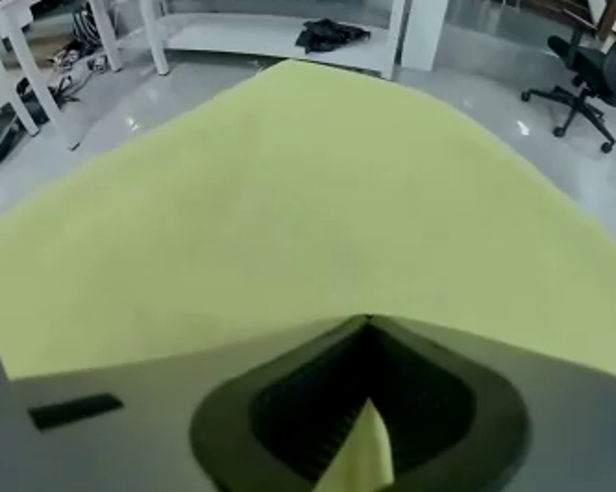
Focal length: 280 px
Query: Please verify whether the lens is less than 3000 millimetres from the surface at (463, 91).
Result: Yes.
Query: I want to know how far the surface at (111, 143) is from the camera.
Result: It's 1220 millimetres away.
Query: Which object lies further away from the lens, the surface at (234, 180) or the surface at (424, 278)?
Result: Farther: the surface at (234, 180)
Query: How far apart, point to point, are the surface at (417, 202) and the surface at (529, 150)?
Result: Just about 1456 millimetres.
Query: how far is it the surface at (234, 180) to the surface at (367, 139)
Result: It's about 81 millimetres.
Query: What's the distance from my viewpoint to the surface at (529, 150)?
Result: It's 1058 millimetres away.
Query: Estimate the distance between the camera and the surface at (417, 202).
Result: The surface at (417, 202) sits about 137 millimetres away.
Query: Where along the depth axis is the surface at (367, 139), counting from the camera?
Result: Close to 156 millimetres.
